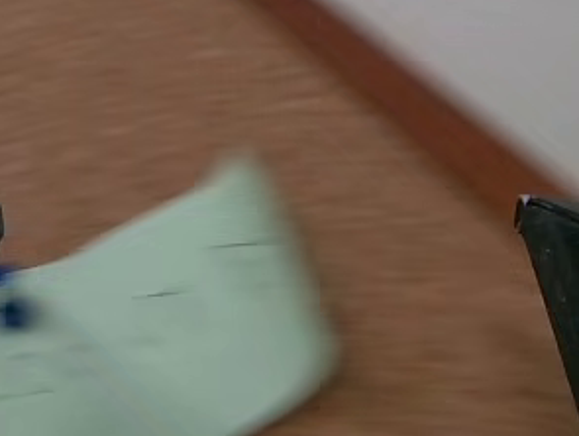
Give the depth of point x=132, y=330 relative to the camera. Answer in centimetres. 14.8 cm
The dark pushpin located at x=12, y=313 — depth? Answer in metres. 0.149 m
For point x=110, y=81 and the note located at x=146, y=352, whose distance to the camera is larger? point x=110, y=81
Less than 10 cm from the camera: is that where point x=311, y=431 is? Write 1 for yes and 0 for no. 0
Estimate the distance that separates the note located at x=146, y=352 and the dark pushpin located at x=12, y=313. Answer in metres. 0.028 m
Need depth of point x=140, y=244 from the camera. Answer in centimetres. 16.0 cm
